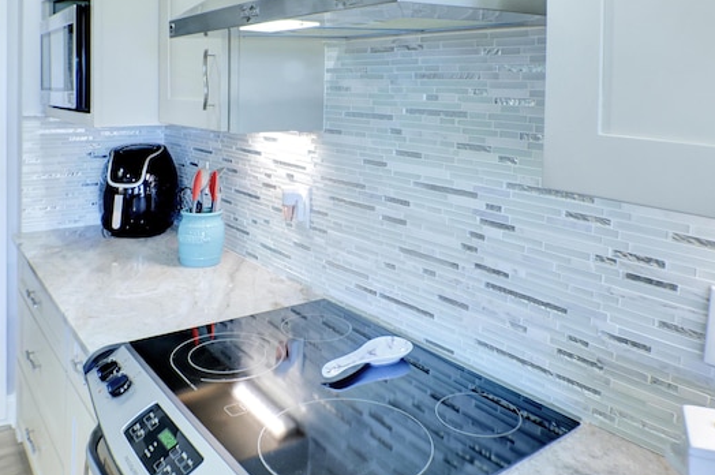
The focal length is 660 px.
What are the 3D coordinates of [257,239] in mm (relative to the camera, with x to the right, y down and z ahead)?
(-328, 7, 2138)

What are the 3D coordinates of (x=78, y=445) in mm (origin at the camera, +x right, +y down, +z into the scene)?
(-697, 520, 1620)

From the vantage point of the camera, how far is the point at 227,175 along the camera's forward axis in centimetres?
228

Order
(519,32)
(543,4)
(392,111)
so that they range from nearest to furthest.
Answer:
(543,4) → (519,32) → (392,111)

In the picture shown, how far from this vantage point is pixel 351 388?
128 cm

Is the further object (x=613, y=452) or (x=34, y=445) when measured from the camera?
(x=34, y=445)

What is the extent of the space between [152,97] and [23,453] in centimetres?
161

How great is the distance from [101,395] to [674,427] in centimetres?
105

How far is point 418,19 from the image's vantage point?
3.62 ft

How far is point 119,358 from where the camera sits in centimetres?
140

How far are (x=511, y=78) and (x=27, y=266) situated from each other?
1.79 metres

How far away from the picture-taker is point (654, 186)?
26.6 inches

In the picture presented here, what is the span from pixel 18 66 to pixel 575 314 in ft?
7.73

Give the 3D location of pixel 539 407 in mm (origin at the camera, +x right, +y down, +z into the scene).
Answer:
(332, 310, 1213)

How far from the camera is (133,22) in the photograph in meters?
1.96

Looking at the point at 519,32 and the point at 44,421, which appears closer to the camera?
the point at 519,32

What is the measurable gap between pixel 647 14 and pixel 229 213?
1799 millimetres

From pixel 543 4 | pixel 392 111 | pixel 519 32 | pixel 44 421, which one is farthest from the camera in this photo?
pixel 44 421

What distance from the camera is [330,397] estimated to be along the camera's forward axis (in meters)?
1.23

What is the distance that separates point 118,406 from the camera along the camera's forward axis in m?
1.27

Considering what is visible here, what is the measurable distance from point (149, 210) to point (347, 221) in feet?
3.45

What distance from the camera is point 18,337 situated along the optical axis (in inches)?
104
